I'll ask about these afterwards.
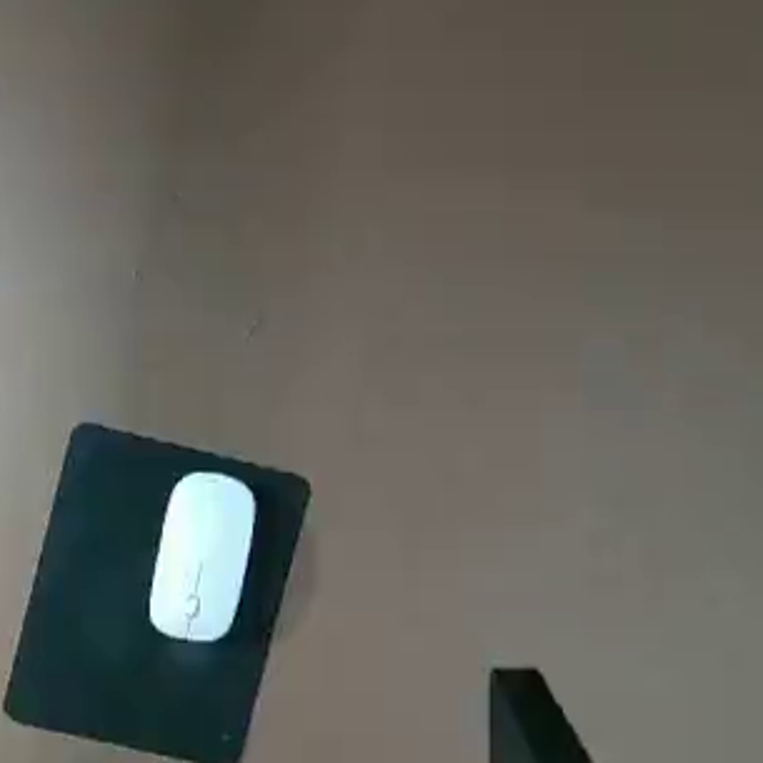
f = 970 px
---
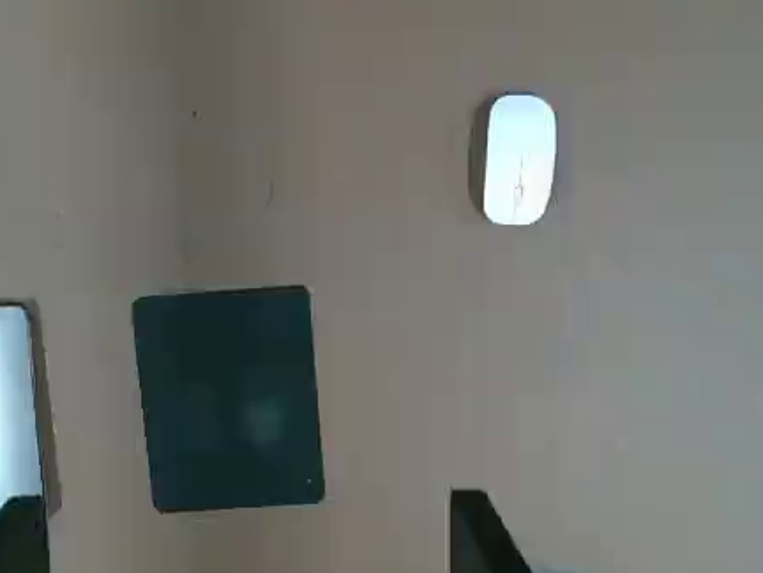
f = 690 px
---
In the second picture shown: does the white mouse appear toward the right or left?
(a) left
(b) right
(b) right

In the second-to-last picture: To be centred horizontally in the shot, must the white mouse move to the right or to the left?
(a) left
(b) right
(b) right

